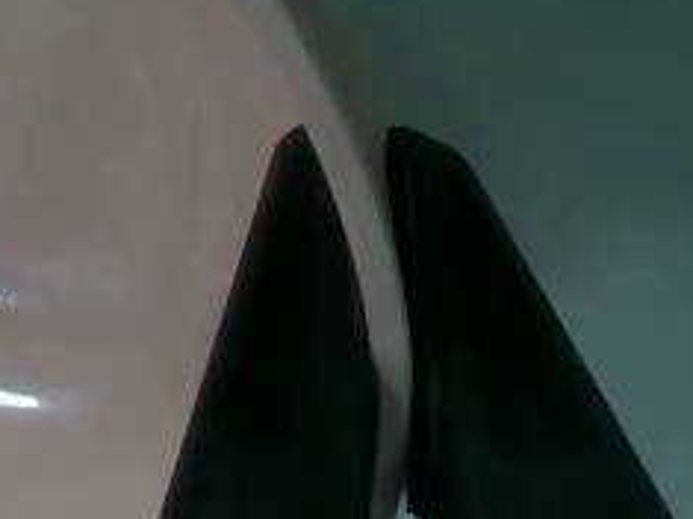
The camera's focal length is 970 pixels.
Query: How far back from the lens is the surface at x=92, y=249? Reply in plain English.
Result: Along the camera's viewing axis, the surface at x=92, y=249 is 15.6 cm out.
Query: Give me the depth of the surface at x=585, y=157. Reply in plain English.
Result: The surface at x=585, y=157 sits 30.6 cm from the camera.
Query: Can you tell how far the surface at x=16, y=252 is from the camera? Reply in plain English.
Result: The camera depth at the surface at x=16, y=252 is 16.3 cm.
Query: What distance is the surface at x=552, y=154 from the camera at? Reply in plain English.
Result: From the viewpoint of this photo, the surface at x=552, y=154 is 30.7 cm away.
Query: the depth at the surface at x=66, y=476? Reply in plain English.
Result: The depth of the surface at x=66, y=476 is 15.8 cm.
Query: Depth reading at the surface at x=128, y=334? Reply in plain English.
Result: In camera coordinates, the surface at x=128, y=334 has a depth of 15.7 cm.
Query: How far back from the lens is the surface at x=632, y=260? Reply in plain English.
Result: The distance from the camera to the surface at x=632, y=260 is 28.5 cm.
